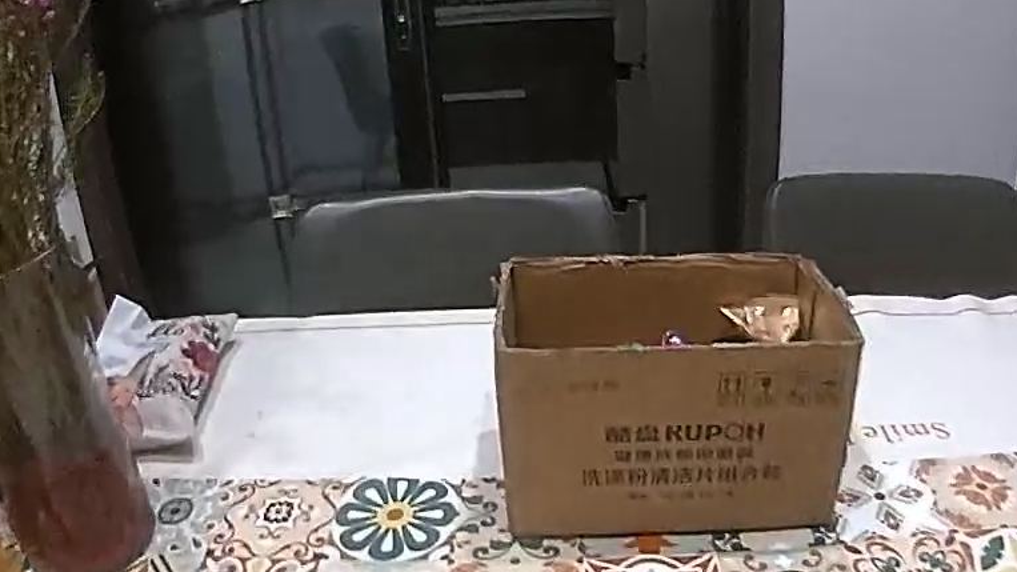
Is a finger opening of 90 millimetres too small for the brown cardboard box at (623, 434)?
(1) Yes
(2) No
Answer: 1
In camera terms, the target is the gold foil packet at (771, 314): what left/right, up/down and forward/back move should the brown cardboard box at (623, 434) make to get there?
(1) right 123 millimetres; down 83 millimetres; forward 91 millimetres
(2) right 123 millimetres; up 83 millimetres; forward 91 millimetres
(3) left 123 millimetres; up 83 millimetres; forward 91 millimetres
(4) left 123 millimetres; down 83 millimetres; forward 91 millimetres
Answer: 2
